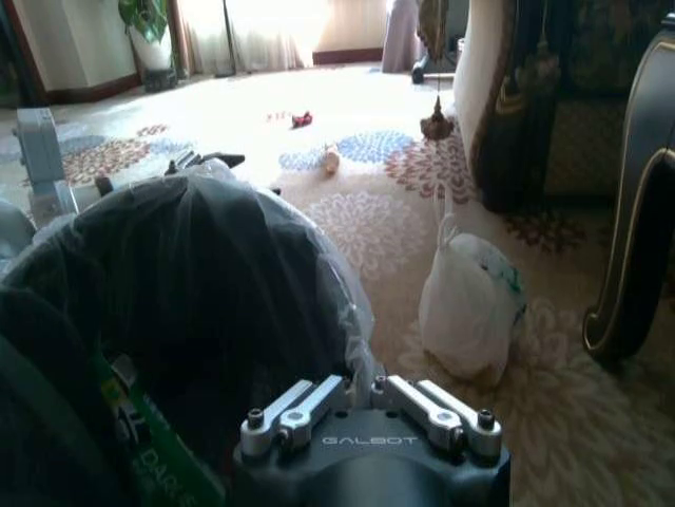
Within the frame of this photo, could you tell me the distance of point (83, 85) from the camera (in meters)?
2.986

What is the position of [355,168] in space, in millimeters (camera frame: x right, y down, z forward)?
(61, -287, 1398)

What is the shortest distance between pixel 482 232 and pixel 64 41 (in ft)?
11.741

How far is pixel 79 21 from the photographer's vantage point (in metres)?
2.887

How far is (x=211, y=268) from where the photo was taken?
0.228 meters

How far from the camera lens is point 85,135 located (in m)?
2.169

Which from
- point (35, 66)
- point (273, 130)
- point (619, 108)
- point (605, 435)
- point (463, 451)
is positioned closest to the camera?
point (463, 451)

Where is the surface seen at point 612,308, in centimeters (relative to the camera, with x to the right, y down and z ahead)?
(46.3, 5.8, 58.5)

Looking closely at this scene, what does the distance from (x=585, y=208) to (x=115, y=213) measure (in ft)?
3.945

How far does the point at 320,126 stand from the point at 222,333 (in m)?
1.735

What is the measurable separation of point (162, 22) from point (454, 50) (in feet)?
8.013

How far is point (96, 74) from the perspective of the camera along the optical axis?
3.050 metres

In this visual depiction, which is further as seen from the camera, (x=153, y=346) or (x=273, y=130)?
(x=273, y=130)

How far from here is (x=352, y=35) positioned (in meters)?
3.331

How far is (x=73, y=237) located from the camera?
21.6 centimetres

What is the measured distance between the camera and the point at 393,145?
5.139ft

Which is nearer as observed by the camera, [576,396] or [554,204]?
[576,396]

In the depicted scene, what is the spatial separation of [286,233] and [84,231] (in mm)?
129

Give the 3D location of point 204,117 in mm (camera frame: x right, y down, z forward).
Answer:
(-900, -716, 2253)

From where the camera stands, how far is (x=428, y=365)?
66.4 centimetres

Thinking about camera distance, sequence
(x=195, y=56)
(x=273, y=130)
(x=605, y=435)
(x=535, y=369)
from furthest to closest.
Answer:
(x=195, y=56), (x=273, y=130), (x=535, y=369), (x=605, y=435)

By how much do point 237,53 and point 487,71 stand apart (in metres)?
3.175

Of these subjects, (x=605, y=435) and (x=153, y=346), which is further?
(x=605, y=435)
